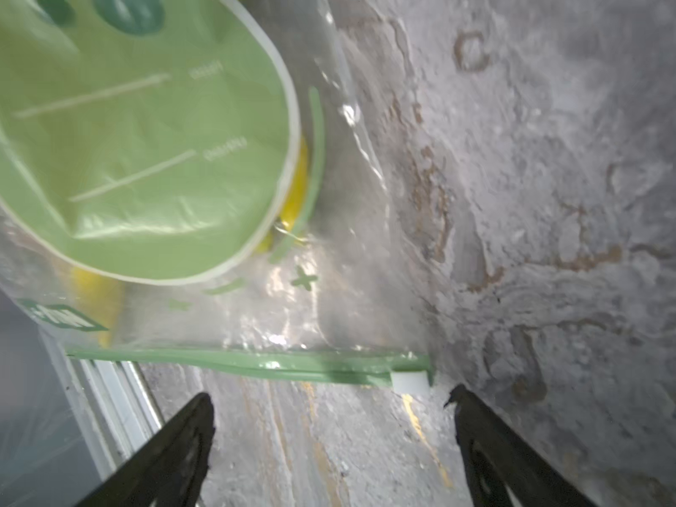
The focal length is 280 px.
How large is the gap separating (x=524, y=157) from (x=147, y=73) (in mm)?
126

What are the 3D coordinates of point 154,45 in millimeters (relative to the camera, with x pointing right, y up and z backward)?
(-58, 61, -88)

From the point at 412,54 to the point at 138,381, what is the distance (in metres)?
0.23

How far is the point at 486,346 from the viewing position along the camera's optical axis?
0.10 metres

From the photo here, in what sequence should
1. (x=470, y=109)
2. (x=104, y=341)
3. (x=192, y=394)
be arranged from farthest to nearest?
(x=104, y=341)
(x=192, y=394)
(x=470, y=109)

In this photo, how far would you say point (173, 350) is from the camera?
172 millimetres

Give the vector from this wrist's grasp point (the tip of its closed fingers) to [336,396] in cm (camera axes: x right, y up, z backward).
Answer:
(-0.1, -1.2, -3.5)

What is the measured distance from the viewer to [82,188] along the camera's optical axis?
0.10 meters

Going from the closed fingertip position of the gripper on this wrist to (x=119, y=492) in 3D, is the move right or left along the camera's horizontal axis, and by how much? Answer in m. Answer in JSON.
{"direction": "left", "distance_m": 0.045}

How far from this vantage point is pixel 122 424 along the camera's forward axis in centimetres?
19.9

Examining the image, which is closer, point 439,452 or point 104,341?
point 439,452

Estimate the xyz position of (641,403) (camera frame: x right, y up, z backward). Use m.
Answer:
(0.095, -0.044, -0.090)

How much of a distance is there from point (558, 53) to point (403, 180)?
0.06m

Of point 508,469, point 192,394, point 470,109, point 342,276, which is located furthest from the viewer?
point 192,394

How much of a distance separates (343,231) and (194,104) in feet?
0.23

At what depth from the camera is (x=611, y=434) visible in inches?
3.69

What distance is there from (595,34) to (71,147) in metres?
0.17

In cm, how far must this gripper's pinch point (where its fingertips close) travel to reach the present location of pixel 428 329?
4.4

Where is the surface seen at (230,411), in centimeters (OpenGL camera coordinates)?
(-6.0, -8.1, -15.8)

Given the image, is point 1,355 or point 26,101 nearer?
point 26,101

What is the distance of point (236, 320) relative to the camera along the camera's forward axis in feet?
0.49

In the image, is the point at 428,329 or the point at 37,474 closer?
the point at 428,329

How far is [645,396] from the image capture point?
0.09 metres

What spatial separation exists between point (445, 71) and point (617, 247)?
77 millimetres

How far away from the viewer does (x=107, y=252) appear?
10.5cm

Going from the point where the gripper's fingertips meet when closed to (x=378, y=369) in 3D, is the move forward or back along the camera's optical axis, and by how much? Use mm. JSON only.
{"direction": "forward", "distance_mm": 26}

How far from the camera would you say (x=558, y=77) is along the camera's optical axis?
3.50 inches
